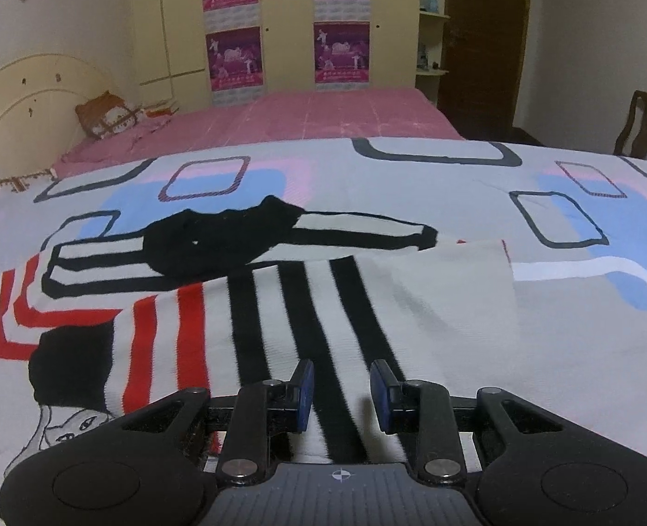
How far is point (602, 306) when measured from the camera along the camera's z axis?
221 mm

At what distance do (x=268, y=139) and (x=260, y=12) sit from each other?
144.5 centimetres

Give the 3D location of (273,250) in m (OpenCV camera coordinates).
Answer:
(-0.041, -0.011, 0.286)

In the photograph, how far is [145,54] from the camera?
192.7 centimetres

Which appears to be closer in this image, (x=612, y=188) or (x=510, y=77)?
(x=612, y=188)

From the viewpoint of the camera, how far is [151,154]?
4.371 feet

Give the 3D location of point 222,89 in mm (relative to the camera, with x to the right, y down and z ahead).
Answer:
(-734, -1248, 2195)

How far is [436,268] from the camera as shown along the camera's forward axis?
9.89 inches

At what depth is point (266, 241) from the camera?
294mm

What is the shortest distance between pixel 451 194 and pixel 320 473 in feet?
1.17

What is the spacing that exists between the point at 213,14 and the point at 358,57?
1.06 m

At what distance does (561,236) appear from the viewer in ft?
0.98

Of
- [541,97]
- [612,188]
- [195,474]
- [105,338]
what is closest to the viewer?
[195,474]

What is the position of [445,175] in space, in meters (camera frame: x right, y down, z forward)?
(0.149, -0.110, 0.400)

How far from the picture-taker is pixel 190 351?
0.20 metres

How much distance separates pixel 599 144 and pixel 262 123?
7.334 ft

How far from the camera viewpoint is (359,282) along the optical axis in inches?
9.63

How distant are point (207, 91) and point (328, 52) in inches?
35.24

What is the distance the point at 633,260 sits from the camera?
10.39 inches

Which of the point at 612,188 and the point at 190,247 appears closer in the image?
the point at 190,247

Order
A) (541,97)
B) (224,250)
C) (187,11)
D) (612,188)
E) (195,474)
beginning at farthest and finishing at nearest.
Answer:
(541,97) > (187,11) > (612,188) > (224,250) > (195,474)

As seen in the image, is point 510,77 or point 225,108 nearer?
point 225,108

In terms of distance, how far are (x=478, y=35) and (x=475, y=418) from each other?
10.488ft
